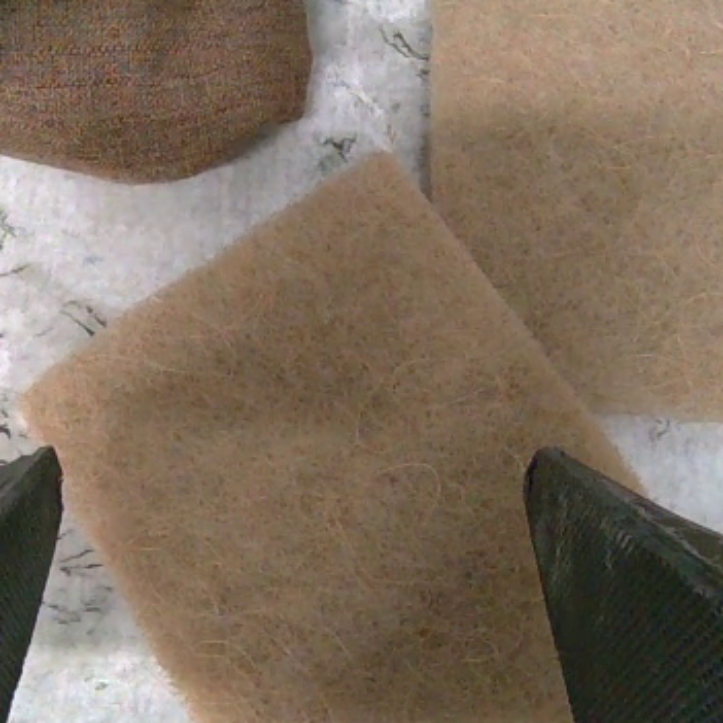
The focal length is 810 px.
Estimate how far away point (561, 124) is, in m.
0.19
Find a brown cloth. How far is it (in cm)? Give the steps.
Location: (297, 437)
Edges: (188, 697), (602, 438)
Size in pixels = √((602 - 188)² + (697 - 438)²) = 488 px
Actual size ≈ 9.7 cm
Depth = focal length · actual size / size in pixels = 810 · 9.7 / 488 = 16.1 cm
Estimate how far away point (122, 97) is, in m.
0.17
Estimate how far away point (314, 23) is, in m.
0.20
